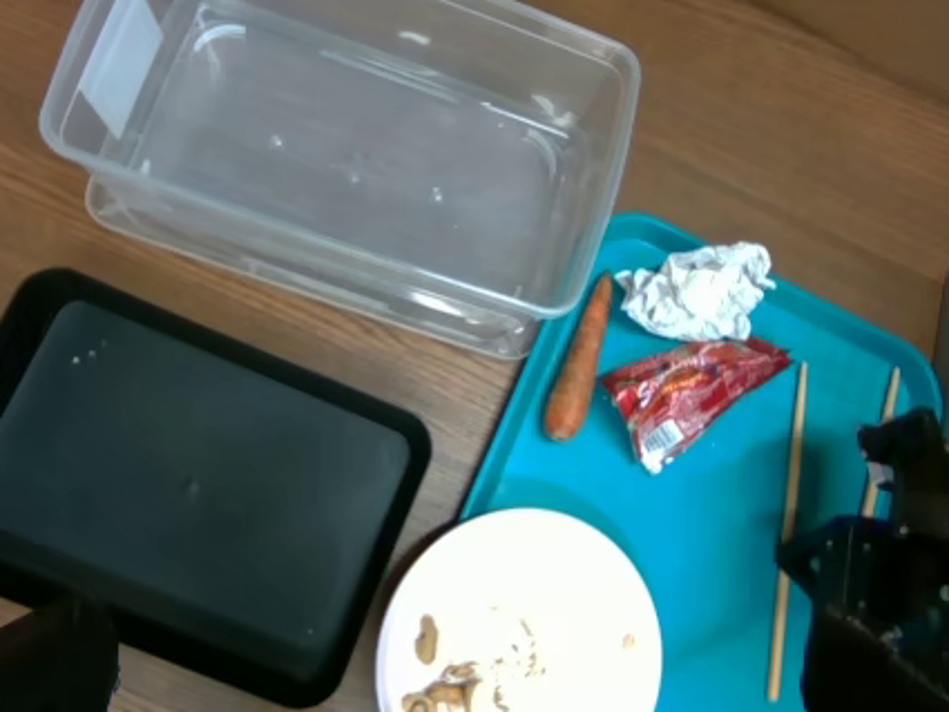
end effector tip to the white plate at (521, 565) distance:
38.8 cm
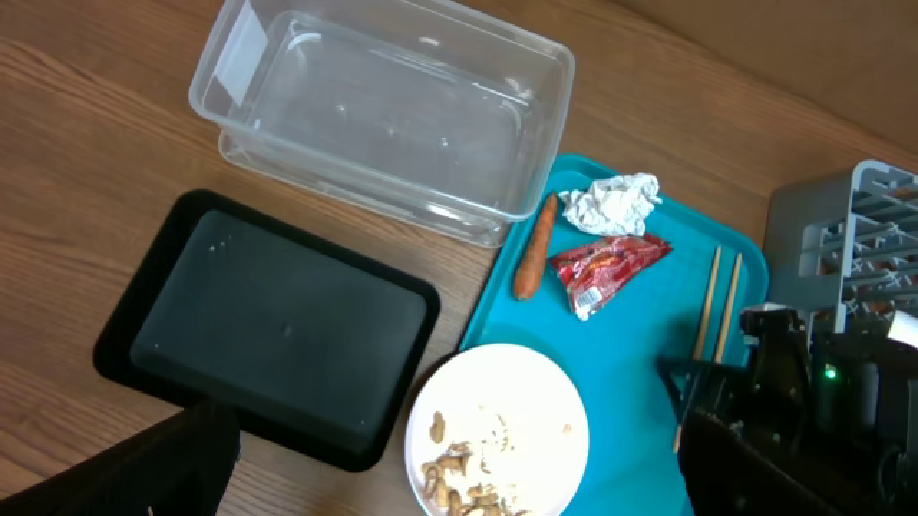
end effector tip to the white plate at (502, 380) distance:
39.6 cm
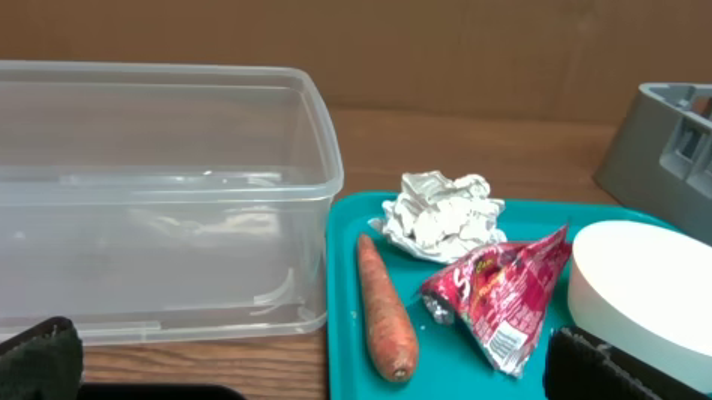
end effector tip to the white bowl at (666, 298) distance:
29.1 cm
